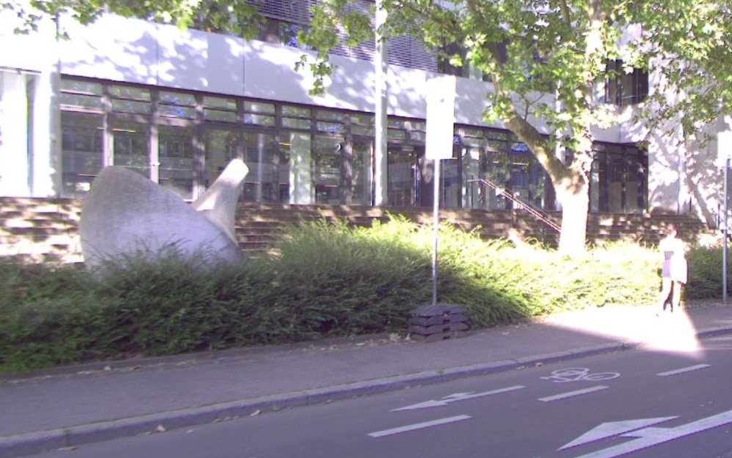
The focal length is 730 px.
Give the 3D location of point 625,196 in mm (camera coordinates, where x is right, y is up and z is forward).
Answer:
(12138, 1429, 32830)

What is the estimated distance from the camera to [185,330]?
863cm

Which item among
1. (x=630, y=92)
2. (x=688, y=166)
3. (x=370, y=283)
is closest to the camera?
(x=370, y=283)

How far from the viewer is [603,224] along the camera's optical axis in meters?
24.1

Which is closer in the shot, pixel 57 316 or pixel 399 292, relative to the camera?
pixel 57 316

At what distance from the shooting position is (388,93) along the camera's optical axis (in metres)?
25.5

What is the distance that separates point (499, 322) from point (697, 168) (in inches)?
859

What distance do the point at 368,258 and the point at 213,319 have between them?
2250 millimetres

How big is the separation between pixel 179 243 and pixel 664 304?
26.0 feet

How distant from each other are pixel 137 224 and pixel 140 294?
45.1 inches

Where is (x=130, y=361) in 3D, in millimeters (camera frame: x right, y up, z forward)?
(-2485, -1364, 8316)

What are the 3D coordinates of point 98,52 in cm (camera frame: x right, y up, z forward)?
(-699, 452, 2066)

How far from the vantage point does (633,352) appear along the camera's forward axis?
924cm

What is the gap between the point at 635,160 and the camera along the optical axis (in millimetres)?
33117

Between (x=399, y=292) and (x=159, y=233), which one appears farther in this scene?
(x=399, y=292)

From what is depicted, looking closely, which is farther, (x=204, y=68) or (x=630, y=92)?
(x=630, y=92)

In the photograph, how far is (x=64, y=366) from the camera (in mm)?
8000

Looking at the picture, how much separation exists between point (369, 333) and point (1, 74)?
1505 centimetres

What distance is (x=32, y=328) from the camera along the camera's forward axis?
8005 millimetres

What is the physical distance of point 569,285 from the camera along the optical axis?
474 inches

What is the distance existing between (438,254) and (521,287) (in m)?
1.45

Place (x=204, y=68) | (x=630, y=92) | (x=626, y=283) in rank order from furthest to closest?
1. (x=630, y=92)
2. (x=204, y=68)
3. (x=626, y=283)

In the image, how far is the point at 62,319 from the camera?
320 inches
